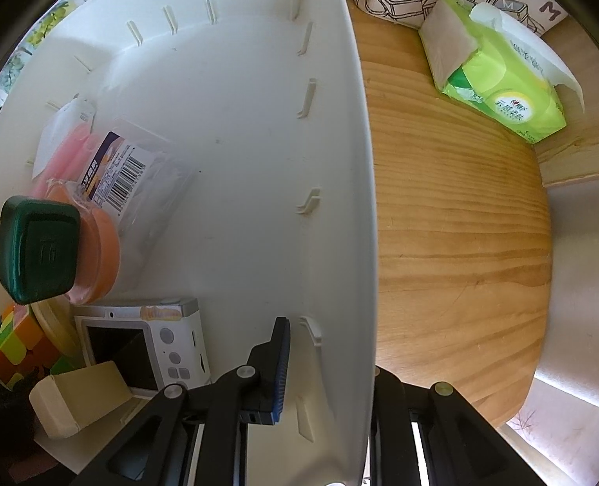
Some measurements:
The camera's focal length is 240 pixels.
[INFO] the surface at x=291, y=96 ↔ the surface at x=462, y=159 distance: 13.9 centimeters.
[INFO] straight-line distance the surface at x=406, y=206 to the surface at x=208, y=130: 13.6 centimeters.
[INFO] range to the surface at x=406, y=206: 15.0 centimeters.
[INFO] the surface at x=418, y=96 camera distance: 15.6 centimeters.
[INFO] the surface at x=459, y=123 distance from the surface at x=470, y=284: 13.6 centimeters.
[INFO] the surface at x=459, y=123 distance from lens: 15.8 centimeters.
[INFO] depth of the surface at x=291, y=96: 13.3 centimeters.
